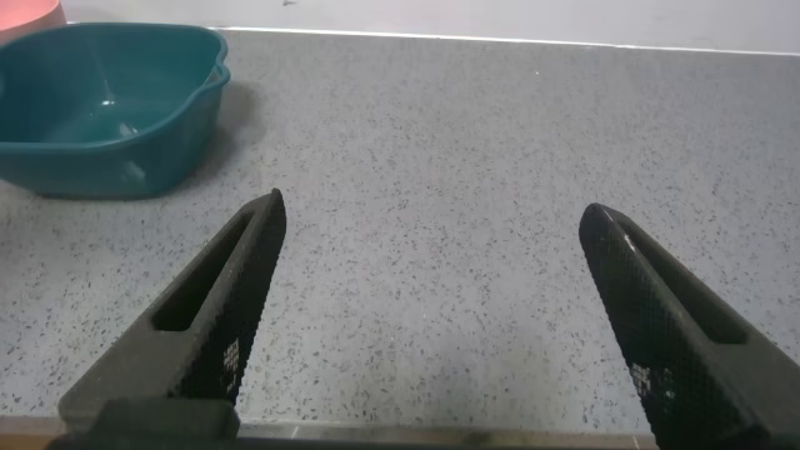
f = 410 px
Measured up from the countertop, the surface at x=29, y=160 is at 6.2 centimetres.
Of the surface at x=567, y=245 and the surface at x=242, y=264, the surface at x=567, y=245 is lower.
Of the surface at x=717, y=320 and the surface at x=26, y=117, the surface at x=26, y=117 is lower.
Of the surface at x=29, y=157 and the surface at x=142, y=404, the surface at x=142, y=404 is higher.
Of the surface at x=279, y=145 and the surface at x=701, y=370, the surface at x=279, y=145 is lower.
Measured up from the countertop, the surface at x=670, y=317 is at 17.6 centimetres.
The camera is 24.4 centimetres above the countertop.
